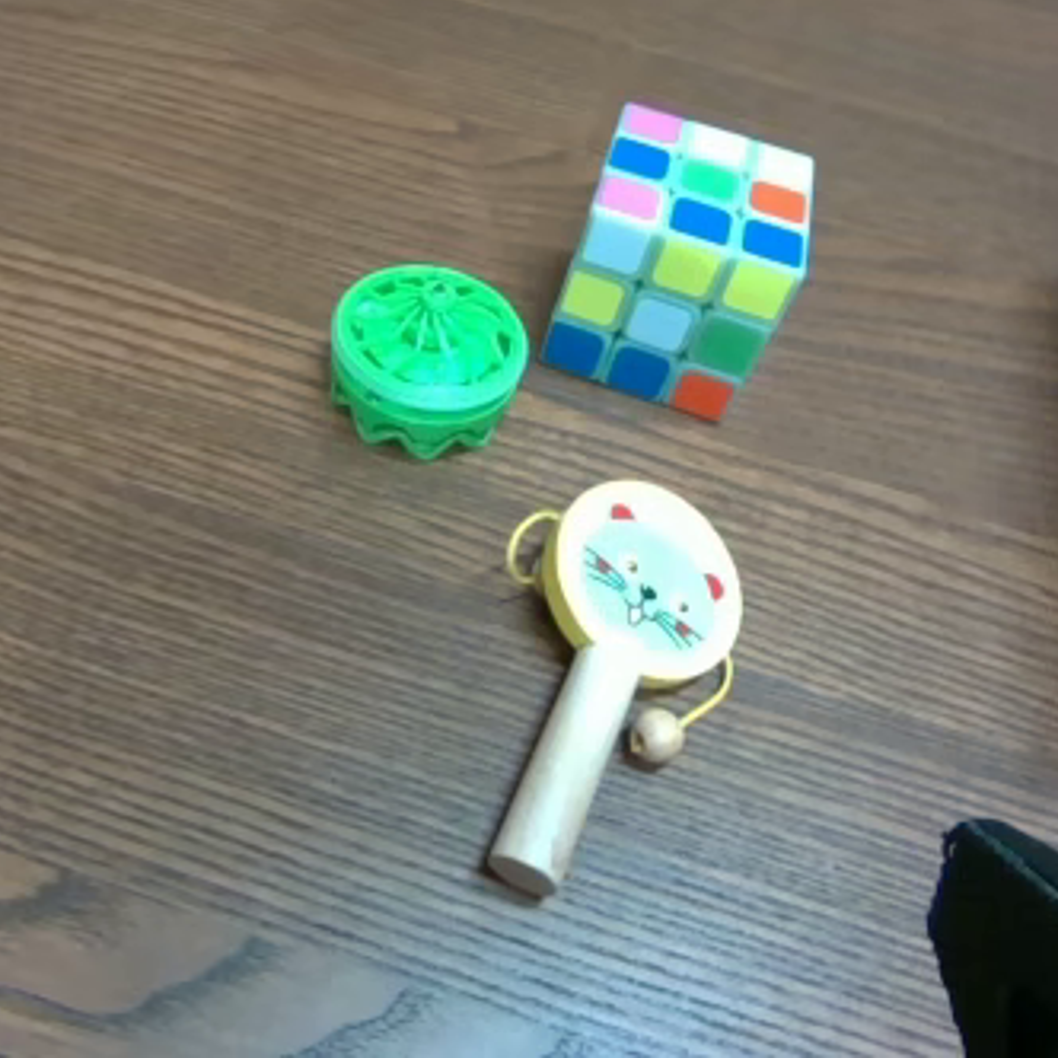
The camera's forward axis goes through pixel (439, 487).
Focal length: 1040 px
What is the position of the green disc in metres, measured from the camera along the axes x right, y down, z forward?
(-0.002, -0.034, 0.265)
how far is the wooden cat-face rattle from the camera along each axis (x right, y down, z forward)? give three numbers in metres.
(0.040, 0.035, 0.230)
